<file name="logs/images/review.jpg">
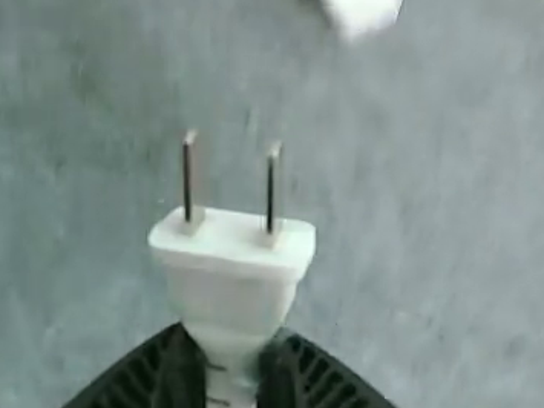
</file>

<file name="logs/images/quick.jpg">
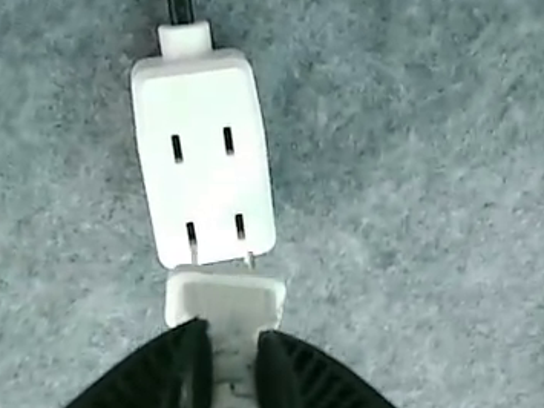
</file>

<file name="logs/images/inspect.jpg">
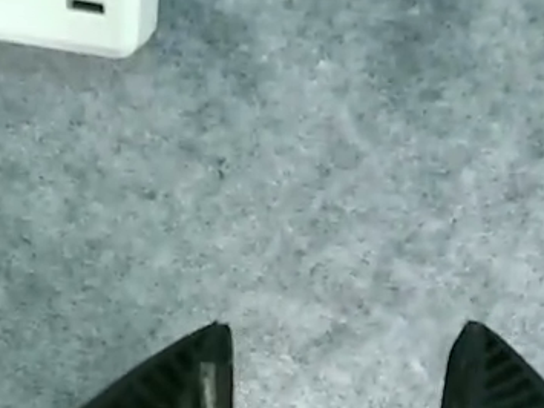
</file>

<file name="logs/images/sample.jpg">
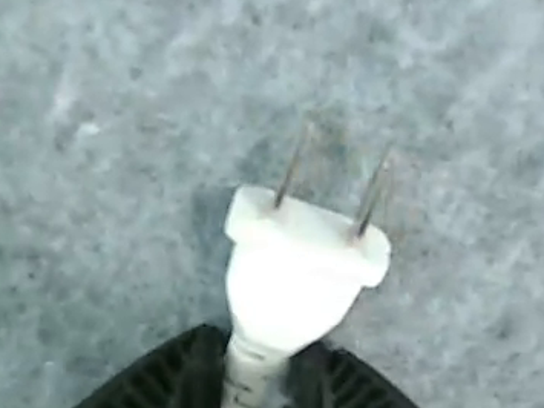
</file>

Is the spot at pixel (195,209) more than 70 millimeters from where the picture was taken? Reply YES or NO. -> YES
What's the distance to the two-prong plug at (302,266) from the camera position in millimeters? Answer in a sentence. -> Relative to the camera, the two-prong plug at (302,266) sits at a depth of 107 millimeters.
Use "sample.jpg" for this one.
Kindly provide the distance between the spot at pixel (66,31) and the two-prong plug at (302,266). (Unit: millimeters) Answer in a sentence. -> The spot at pixel (66,31) and the two-prong plug at (302,266) sit about 54 millimeters from each other.
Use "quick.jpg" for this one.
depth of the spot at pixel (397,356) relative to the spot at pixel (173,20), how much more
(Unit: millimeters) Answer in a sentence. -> The extra depth of the spot at pixel (397,356) over the spot at pixel (173,20) is 81 millimeters.
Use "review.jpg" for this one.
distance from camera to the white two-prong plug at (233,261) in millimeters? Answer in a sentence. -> The white two-prong plug at (233,261) lies at roughly 110 millimeters from the camera.
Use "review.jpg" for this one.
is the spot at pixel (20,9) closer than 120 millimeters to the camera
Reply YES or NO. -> NO
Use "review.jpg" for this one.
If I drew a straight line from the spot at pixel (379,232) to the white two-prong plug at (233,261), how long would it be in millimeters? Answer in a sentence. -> The straight-line distance between the spot at pixel (379,232) and the white two-prong plug at (233,261) is 116 millimeters.
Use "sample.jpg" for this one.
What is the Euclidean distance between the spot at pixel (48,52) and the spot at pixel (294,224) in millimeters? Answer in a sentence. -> A string stretched from the spot at pixel (48,52) to the spot at pixel (294,224) would measure 50 millimeters.
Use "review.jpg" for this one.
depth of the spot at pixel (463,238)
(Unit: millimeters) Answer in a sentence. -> In camera coordinates, the spot at pixel (463,238) has a depth of 223 millimeters.
